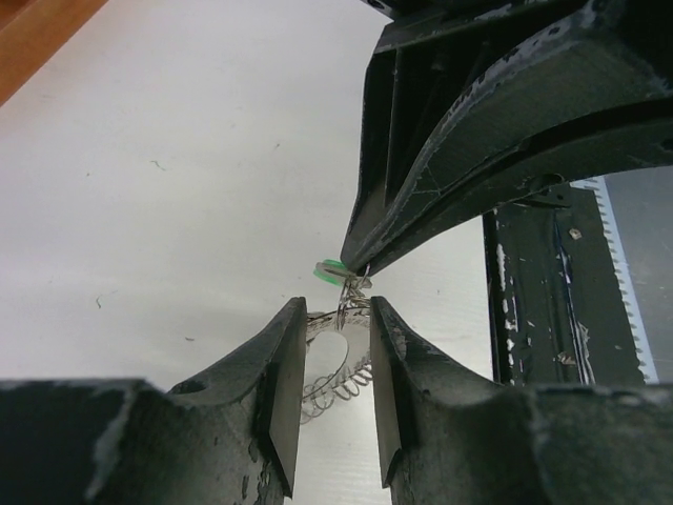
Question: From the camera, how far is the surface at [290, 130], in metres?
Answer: I'd estimate 0.413 m.

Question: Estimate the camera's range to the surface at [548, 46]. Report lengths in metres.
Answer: Maybe 0.064 m.

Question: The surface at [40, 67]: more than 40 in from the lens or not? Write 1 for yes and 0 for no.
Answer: 0

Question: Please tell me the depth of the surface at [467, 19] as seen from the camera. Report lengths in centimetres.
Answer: Its depth is about 8.8 cm.

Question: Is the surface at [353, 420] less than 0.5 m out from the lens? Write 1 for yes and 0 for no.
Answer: 1

